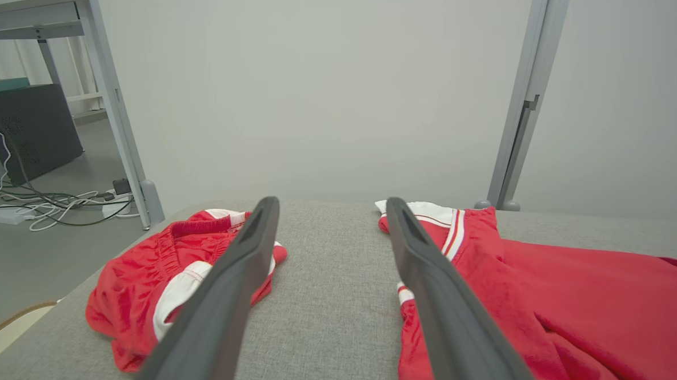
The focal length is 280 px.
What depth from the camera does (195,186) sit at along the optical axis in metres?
0.824

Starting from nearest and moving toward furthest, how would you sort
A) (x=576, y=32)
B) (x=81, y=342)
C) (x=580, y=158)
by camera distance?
1. (x=81, y=342)
2. (x=576, y=32)
3. (x=580, y=158)

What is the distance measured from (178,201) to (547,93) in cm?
100.5

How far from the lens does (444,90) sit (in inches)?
24.18

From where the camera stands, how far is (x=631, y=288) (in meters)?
0.225

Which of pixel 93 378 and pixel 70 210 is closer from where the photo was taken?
pixel 93 378

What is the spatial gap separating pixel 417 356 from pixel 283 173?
0.619m

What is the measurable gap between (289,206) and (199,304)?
0.397m

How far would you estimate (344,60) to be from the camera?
618 millimetres

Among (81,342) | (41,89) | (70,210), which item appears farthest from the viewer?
(41,89)

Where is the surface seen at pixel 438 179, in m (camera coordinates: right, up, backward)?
(0.252, 0.027, -0.704)

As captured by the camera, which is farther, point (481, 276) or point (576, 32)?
point (576, 32)

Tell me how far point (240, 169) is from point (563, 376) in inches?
29.62

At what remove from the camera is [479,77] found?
1.946ft

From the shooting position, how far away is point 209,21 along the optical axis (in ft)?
2.042

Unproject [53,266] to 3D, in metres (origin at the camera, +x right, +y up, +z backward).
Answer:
(-0.880, -0.238, -0.839)

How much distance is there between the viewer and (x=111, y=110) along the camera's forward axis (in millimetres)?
783

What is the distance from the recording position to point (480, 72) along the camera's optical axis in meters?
0.588

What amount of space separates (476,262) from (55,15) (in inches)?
48.10

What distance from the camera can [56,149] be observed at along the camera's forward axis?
1524 millimetres

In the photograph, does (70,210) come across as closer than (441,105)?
No

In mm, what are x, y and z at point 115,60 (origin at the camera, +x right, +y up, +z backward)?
(-565, 329, -691)

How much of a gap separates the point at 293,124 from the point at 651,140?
820 millimetres
